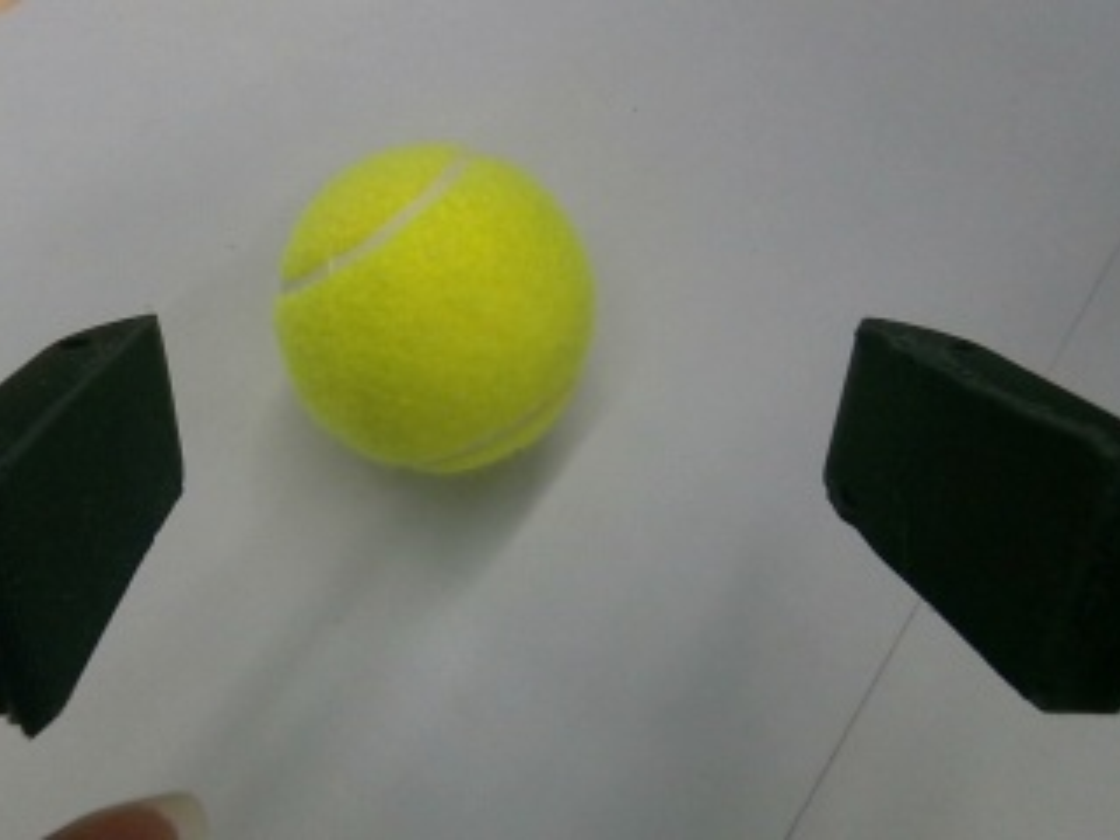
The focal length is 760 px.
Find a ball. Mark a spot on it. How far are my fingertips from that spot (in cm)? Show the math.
Where the fingertips would meet: pixel (488, 387), depth ~ 10.8 cm
Ball: pixel (435, 306), depth ~ 12.9 cm
Ahead = object depth - fingertip depth = 12.9 - 10.8 = 2.1 cm
Right of the fingertips ~ -0.8 cm
Down from the fingertips ~ -1.5 cm
Total distance = sqrt(ahead**2 + right**2 + down**2) = sqrt(2.1**2 + (-0.8)**2 + (-1.5)**2) = 2.7 cm
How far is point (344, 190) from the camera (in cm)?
13.9
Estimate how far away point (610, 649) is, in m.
0.17
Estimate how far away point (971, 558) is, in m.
0.08
